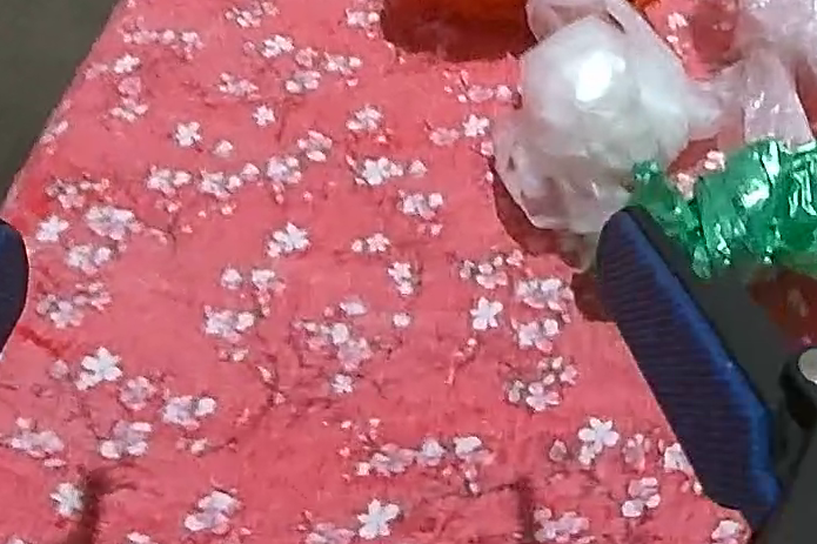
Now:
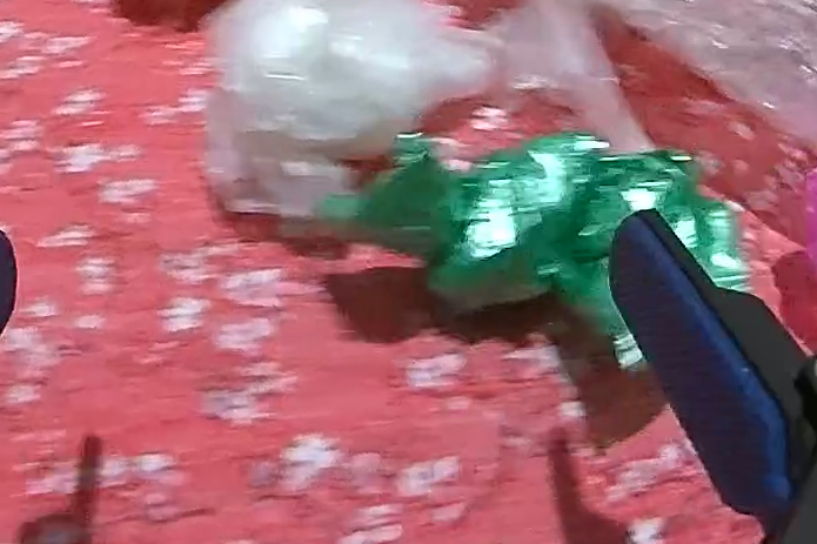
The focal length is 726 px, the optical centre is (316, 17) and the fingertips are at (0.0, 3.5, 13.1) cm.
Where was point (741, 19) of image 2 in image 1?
out of view
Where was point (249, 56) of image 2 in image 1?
[564, 93]
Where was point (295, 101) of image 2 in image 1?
[606, 134]
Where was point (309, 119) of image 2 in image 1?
[614, 150]
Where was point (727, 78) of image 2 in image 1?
out of view
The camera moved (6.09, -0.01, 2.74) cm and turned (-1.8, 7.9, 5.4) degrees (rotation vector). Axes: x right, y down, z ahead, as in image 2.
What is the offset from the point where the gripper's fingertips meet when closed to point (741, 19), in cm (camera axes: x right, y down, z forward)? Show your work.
Match in image 1: out of view, so can't triangulate
Depth ≈ 17.4 cm
Right of the camera ≈ 11.6 cm
Down from the camera ≈ 0.0 cm
From the fingertips = (right, down, depth) - fingertips = (11.6, 0.0, 17.4) - (0.0, 3.5, 13.1) = (11.6, -3.5, 4.3) cm
Between the fingers? no
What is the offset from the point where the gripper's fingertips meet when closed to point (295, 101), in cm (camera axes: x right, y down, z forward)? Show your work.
Match in image 1: (606, 134)
Lens distortion: too large to triangulate
Depth ≈ 17.2 cm
Right of the camera = (x - centre x) × depth / focal length = (295 - 316) × 17.2 / 726 = -0.5 cm
Down from the camera = (y - centre y) × depth / focal length = (101 - 17) × 17.2 / 726 = 2.0 cm
From the fingertips = (right, down, depth) - fingertips = (-0.5, 2.0, 17.2) - (0.0, 3.5, 13.1) = (-0.5, -1.5, 4.1) cm
Between the fingers? no
